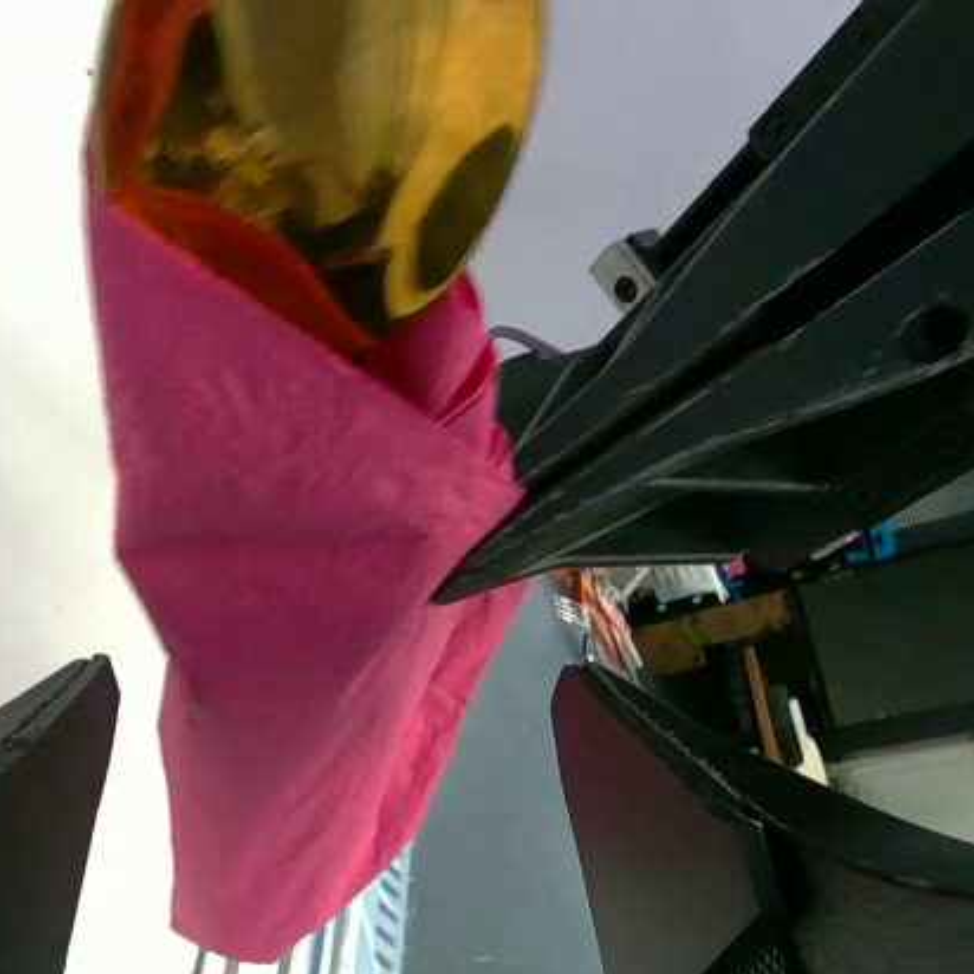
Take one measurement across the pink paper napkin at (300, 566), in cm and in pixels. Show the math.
True span ≈ 5.0 cm
Edges: (132, 582), (464, 552)
Span in pixels = √((464 - 132)² + (582 - 552)²) = 333 px
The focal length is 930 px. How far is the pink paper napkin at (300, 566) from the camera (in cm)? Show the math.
Distance = focal length · true span / span in pixels = 930 · 5.0 / 333 = 14.0 cm
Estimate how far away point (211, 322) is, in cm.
10.8
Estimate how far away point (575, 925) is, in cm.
63.9
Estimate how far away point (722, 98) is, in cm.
61.7
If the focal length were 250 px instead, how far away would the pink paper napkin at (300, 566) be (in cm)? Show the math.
Distance = focal length · true span / span in pixels = 250 · 5.0 / 333 = 3.8 cm
